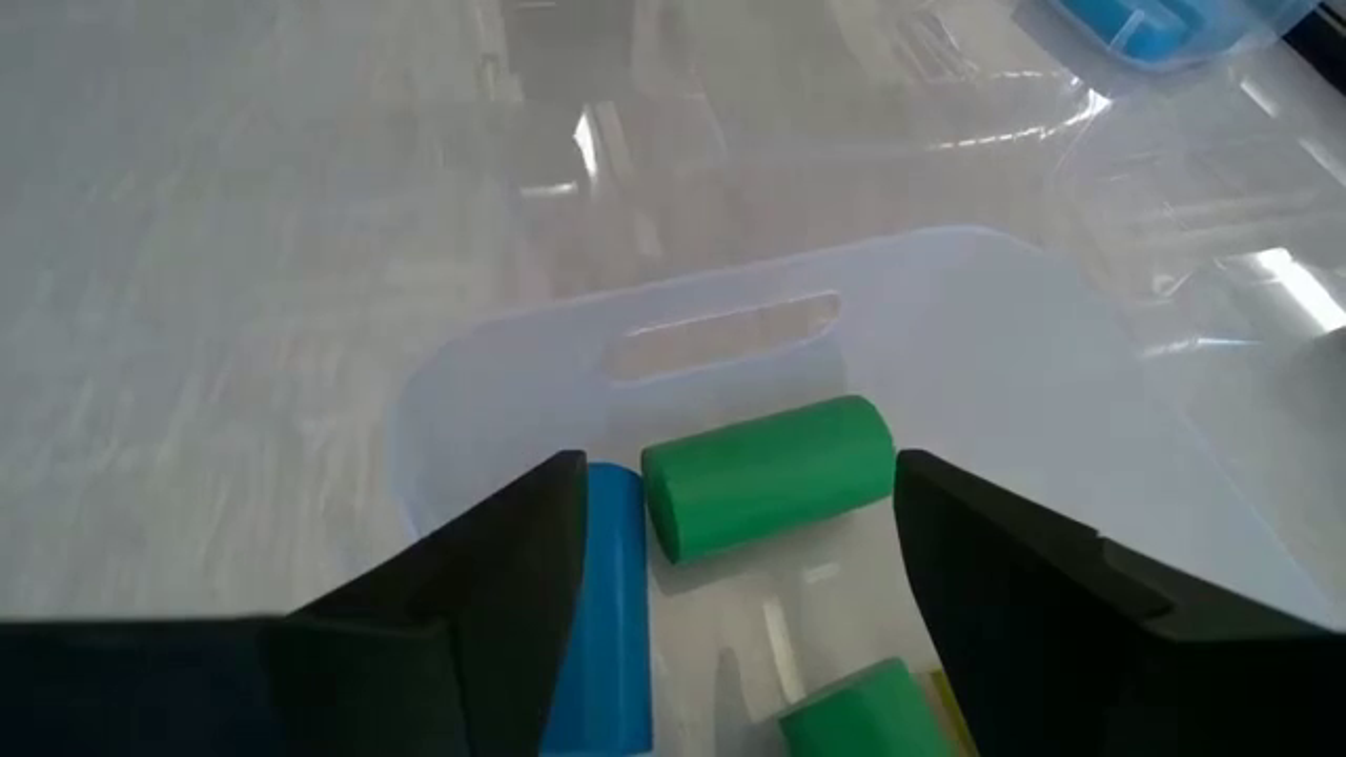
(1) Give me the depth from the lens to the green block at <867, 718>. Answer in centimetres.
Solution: 14.1 centimetres
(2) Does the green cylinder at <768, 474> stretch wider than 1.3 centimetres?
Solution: Yes
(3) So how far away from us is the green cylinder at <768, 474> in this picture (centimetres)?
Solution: 16.7 centimetres
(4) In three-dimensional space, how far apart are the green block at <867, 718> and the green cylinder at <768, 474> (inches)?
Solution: 2.2 inches
